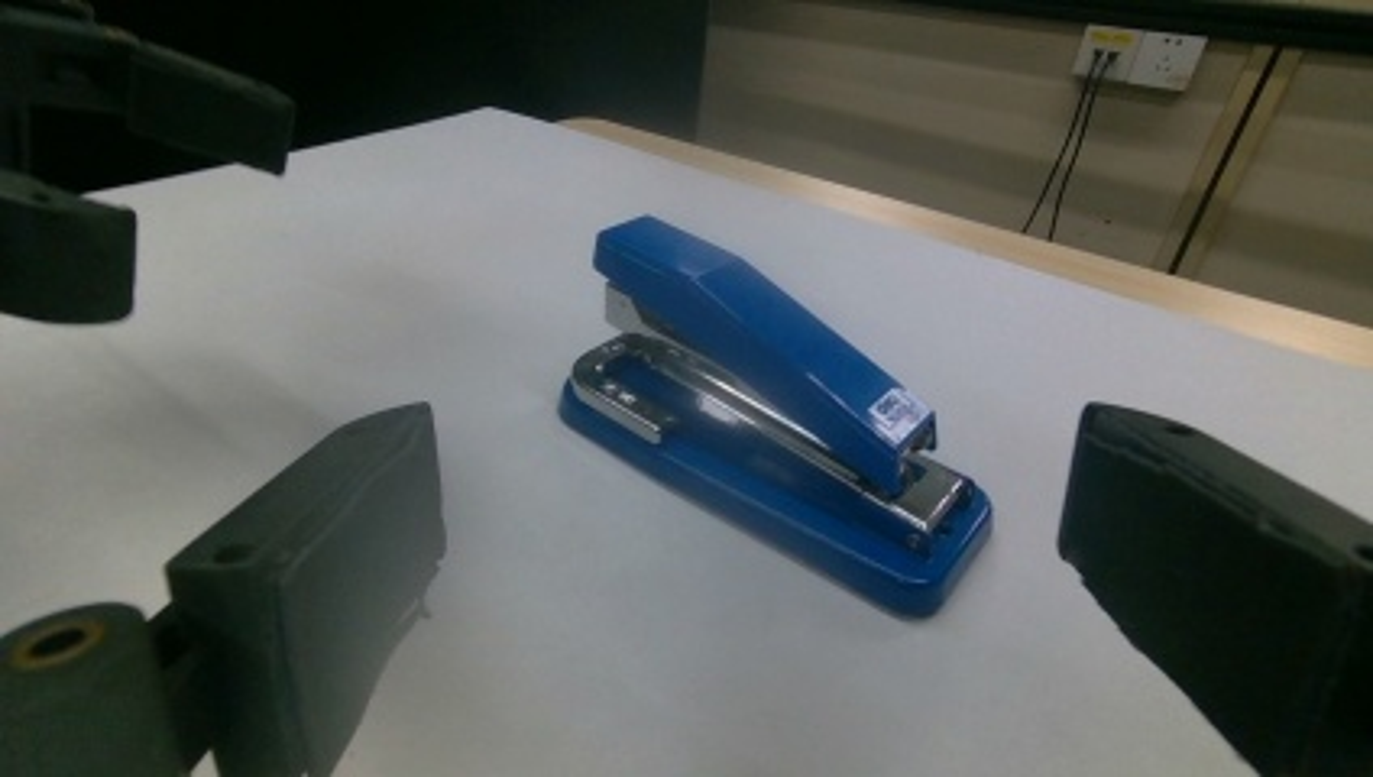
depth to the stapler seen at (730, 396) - 20.4 cm
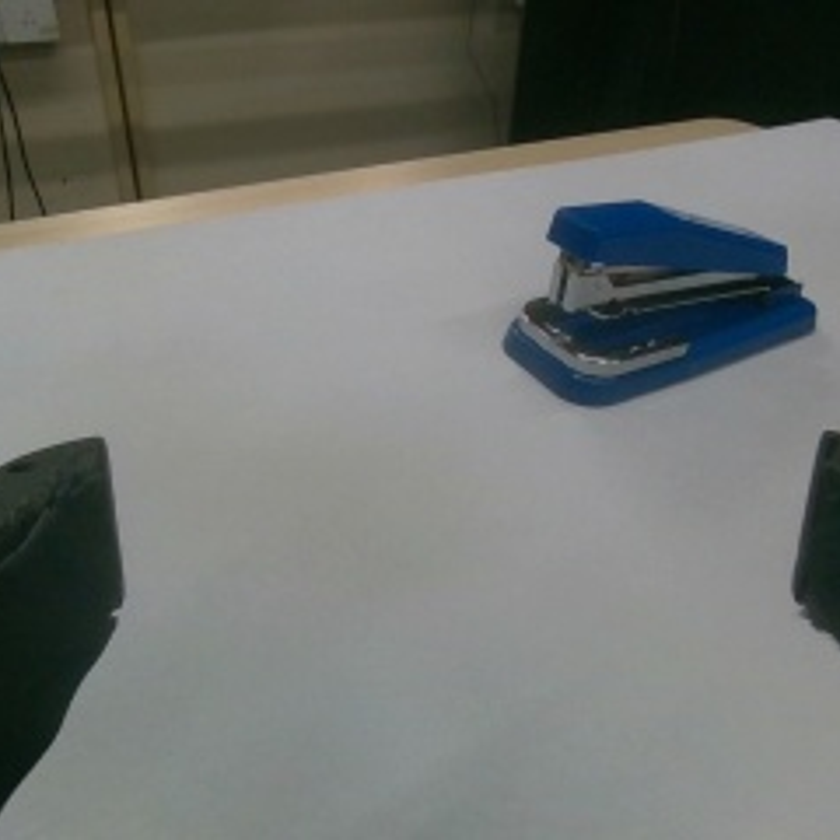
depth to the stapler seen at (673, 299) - 28.8 cm
